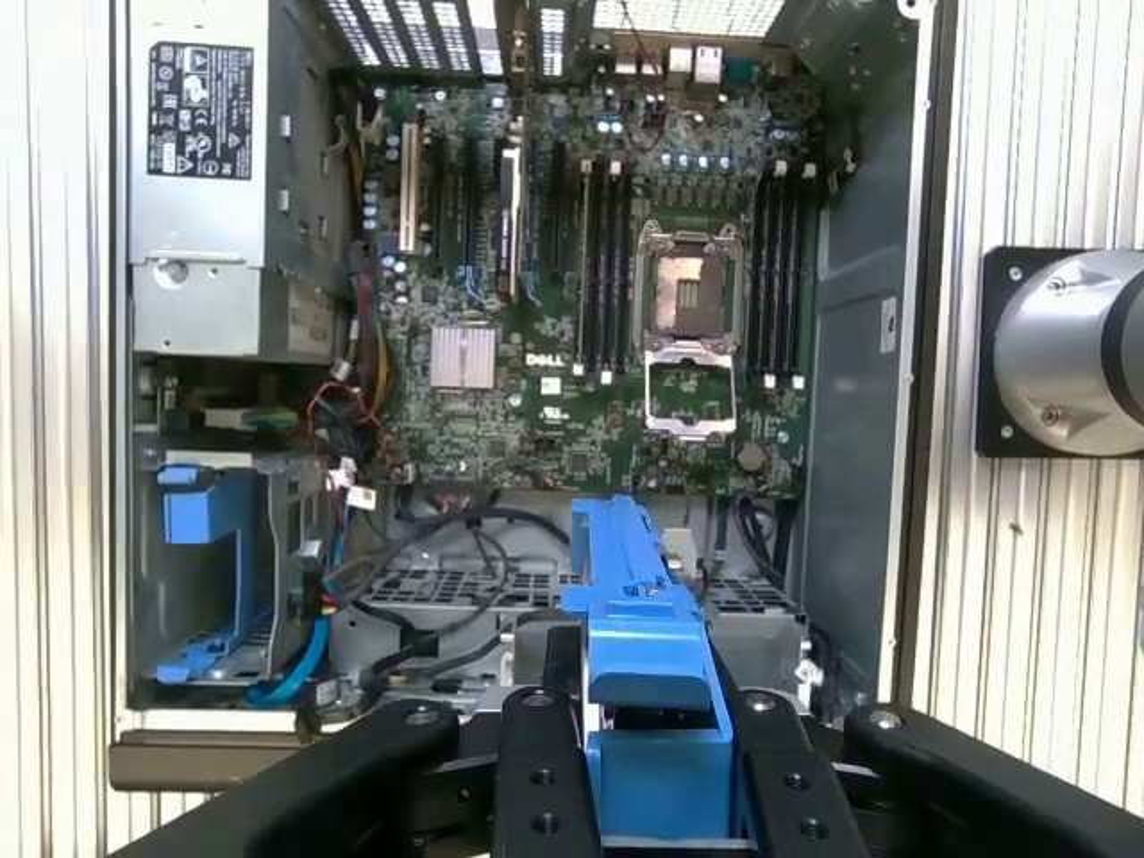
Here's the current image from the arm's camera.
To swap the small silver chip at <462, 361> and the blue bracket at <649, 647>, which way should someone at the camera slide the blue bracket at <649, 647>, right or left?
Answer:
Left.
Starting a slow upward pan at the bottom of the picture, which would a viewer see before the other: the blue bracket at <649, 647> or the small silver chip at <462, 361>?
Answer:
The blue bracket.
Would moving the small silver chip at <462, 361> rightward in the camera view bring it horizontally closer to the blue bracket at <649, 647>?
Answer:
Yes.
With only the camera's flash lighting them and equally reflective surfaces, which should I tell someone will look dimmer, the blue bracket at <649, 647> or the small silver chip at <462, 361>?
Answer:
The small silver chip.
